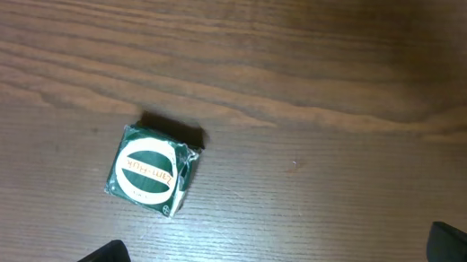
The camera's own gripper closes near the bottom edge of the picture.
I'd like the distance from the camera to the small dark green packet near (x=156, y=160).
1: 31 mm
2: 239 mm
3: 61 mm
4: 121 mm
2
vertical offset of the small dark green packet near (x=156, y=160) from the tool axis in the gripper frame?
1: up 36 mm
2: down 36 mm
2
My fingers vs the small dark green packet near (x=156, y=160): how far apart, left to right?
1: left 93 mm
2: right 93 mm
1
